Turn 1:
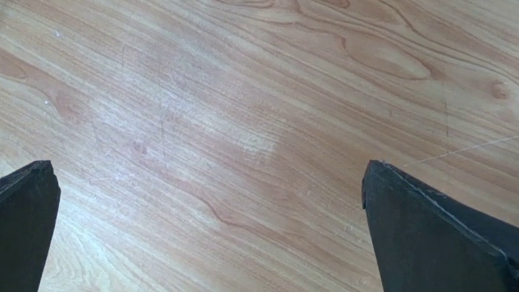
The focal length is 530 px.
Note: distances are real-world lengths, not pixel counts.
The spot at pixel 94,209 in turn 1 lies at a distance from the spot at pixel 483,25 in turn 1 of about 0.225m.
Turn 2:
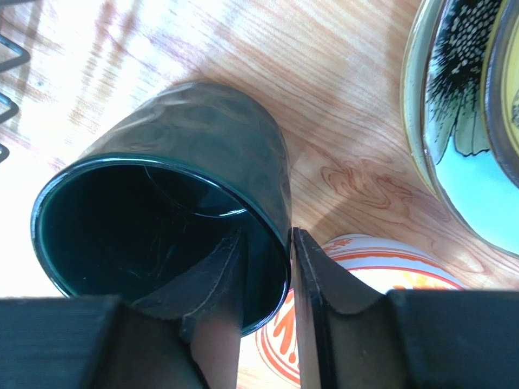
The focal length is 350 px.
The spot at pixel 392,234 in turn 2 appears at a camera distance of 0.210m.
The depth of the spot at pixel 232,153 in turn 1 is 0.283m.
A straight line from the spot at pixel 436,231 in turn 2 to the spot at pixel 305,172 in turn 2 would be 0.089m long.
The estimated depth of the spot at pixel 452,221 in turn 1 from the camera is 0.101m.
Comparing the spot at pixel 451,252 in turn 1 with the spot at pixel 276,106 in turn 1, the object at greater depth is the spot at pixel 276,106 in turn 1.
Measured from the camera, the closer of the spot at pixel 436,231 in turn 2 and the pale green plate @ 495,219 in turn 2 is the pale green plate @ 495,219 in turn 2.
